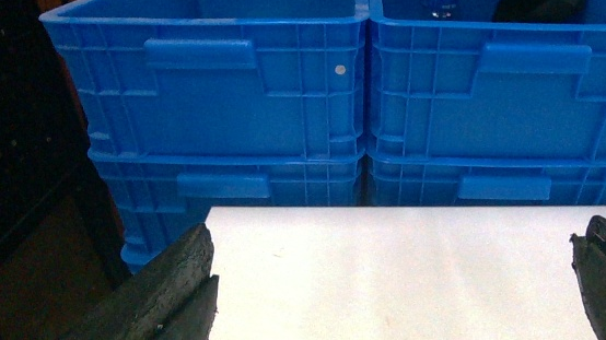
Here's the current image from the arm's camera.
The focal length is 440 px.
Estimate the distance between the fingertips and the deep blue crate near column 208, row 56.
About 358 mm.

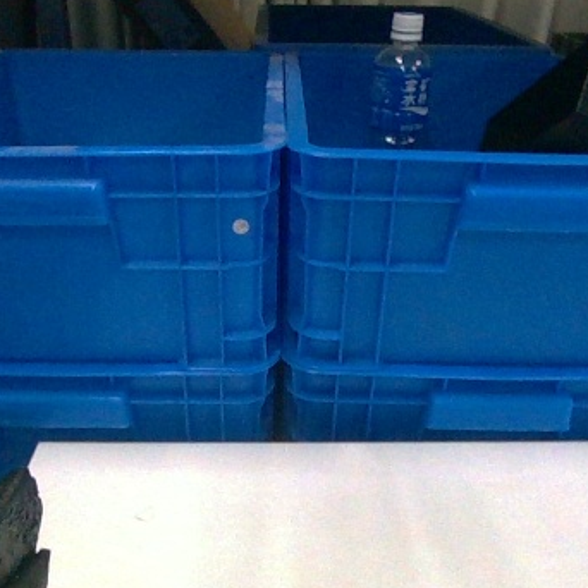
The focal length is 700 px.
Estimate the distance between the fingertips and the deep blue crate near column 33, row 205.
About 358 mm.

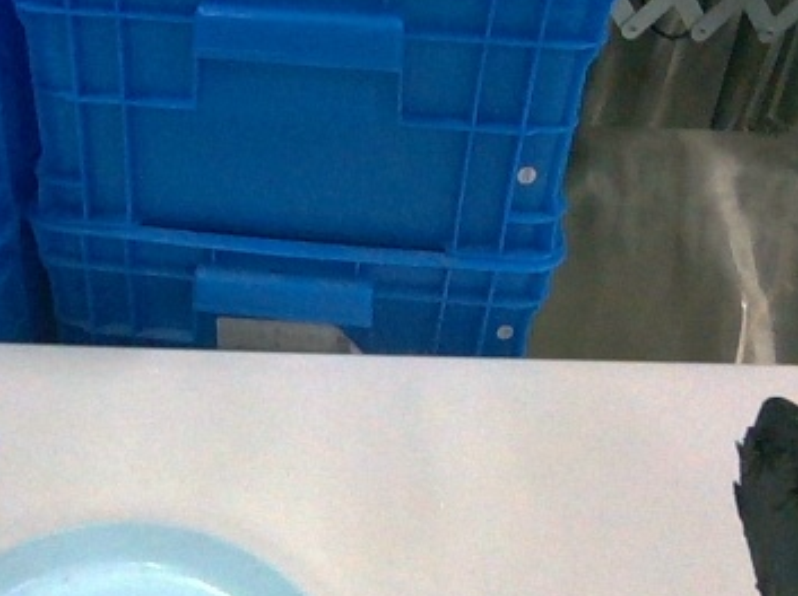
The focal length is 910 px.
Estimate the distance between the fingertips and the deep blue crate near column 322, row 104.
About 391 mm.

